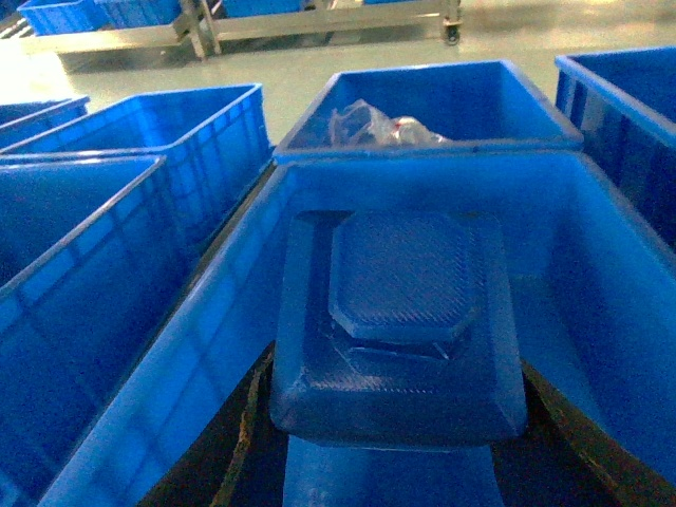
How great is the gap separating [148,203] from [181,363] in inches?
12.86

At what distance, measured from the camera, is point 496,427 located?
0.231 feet

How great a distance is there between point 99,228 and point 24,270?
9.1 centimetres

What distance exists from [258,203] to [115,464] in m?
0.260

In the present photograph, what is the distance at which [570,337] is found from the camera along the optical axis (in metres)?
0.421

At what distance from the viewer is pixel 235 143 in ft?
2.640

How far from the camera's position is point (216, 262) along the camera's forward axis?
327 millimetres

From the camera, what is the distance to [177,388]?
0.849 feet

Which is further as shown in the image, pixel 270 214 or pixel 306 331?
pixel 270 214

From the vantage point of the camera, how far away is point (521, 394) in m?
0.070

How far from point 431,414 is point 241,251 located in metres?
0.302

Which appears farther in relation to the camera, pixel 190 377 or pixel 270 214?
pixel 270 214

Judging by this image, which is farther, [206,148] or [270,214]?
[206,148]

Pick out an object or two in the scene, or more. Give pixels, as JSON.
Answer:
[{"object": "blue bin", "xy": [592, 275]}]

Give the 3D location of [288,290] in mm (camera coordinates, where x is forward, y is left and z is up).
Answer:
(77, 10, -5)

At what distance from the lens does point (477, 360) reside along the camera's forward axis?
0.227ft

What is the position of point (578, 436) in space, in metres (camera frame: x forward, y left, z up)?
(0.066, -0.036, -0.027)

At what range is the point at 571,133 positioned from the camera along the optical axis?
47.1cm
